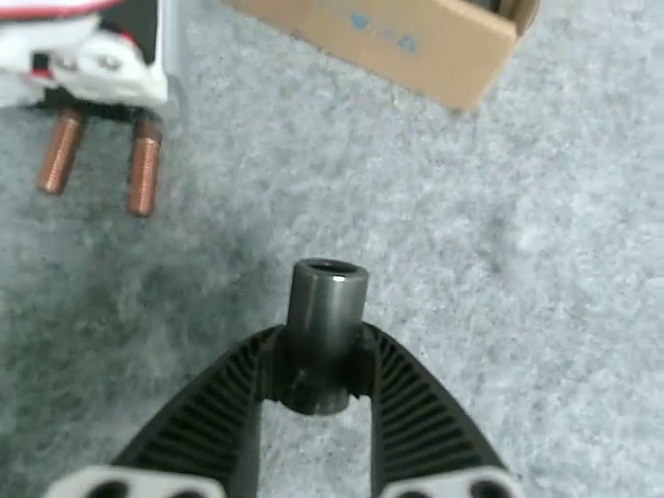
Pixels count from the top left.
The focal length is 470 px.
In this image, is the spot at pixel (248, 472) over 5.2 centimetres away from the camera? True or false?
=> true
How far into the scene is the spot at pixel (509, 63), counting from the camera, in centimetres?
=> about 22.6 centimetres
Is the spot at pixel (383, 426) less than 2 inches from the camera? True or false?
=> false
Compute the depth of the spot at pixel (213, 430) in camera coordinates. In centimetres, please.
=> about 8.6 centimetres
